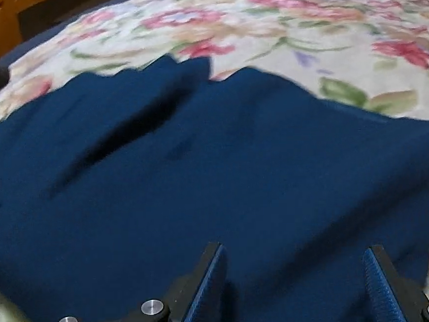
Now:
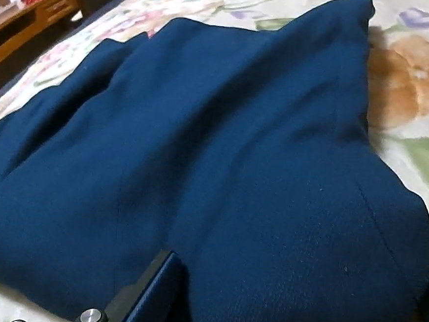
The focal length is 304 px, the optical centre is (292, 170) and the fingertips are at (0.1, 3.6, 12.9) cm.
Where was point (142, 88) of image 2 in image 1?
[211, 152]
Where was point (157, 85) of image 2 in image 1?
[228, 152]
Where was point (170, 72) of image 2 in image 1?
[243, 139]
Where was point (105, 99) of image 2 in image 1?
[166, 151]
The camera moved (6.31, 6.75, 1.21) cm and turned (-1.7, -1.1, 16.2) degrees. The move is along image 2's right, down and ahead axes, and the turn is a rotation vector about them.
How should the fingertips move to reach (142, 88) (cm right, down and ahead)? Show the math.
Same point in image 1: (211, 152)
Lens distortion: too large to triangulate
Estimated depth ≈ 23.0 cm
Right of the camera ≈ -12.8 cm
Down from the camera ≈ -7.1 cm
From the fingertips = (right, down, depth) - fingertips = (-12.8, -7.1, 23.0) - (0.1, 3.6, 12.9) = (-12.9, -10.7, 10.1) cm
Between the fingers? no
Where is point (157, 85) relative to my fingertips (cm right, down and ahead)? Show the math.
Same point in image 1: (228, 152)
Lens distortion: too large to triangulate
Estimated depth ≈ 23.1 cm
Right of the camera ≈ -11.4 cm
Down from the camera ≈ -7.2 cm
From the fingertips = (right, down, depth) - fingertips = (-11.4, -7.2, 23.1) - (0.1, 3.6, 12.9) = (-11.5, -10.8, 10.2) cm
Between the fingers? no
